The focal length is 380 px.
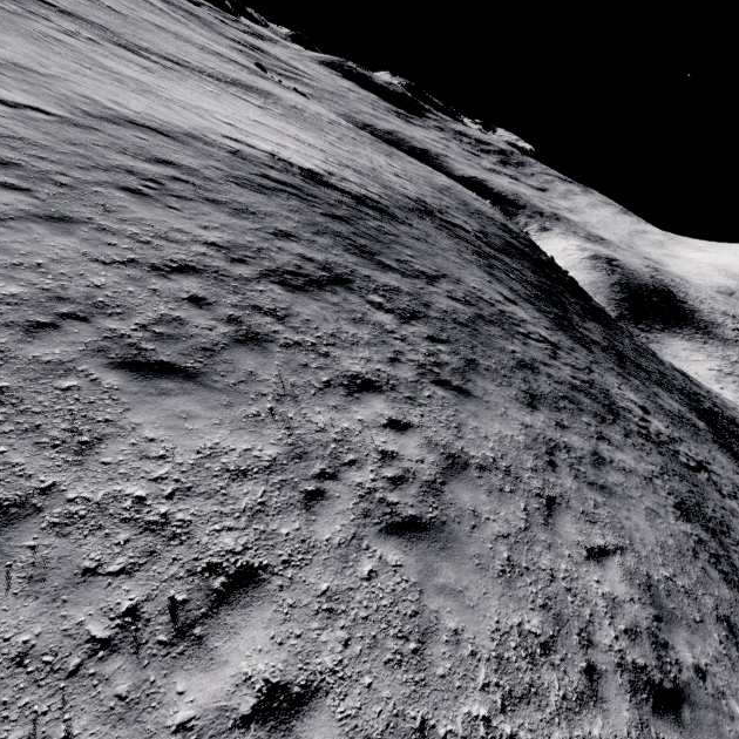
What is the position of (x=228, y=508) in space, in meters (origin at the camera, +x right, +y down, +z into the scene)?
(-1.56, 1.54, 4.15)

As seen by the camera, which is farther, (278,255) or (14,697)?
(278,255)

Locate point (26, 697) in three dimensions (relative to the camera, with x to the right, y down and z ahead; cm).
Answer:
(-234, 224, 256)

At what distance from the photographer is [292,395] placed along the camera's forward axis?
5.99 metres

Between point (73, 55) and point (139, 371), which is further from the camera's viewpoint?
point (73, 55)

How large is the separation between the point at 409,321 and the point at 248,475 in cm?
672

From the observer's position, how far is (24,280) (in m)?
5.29

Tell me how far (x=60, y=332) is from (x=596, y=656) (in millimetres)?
8229

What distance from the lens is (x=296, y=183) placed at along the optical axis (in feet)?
49.0

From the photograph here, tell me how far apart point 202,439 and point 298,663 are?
8.65 feet

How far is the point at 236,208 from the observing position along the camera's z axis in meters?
10.5

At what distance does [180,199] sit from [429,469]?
8.81m

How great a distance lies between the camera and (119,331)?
5368 mm

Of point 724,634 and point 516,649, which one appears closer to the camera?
point 516,649

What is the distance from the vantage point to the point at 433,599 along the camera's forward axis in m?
4.40

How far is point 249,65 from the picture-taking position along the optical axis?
47586 mm

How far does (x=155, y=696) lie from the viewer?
281cm

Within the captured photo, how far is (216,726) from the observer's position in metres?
2.83

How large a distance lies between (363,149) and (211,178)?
22.4 meters

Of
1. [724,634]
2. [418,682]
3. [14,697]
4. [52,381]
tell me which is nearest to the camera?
[14,697]

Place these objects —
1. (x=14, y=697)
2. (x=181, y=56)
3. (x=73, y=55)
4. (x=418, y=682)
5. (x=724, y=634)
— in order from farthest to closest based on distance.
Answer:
(x=181, y=56)
(x=73, y=55)
(x=724, y=634)
(x=418, y=682)
(x=14, y=697)

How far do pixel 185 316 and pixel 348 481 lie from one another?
383 cm

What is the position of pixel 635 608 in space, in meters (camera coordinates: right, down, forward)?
(4.27, 3.83, 5.99)
